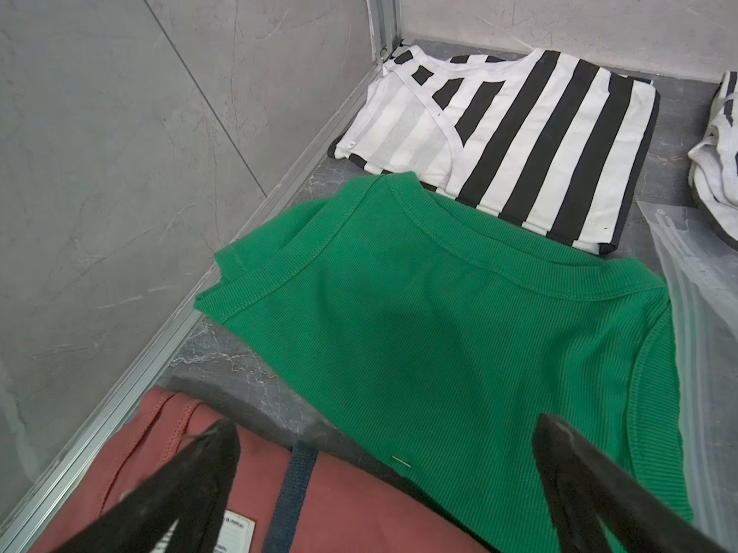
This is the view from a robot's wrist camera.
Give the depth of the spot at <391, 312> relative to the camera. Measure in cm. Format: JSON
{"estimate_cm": 22.5}
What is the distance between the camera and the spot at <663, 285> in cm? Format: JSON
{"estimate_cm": 18.7}
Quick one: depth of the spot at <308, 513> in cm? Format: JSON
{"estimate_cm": 17.0}
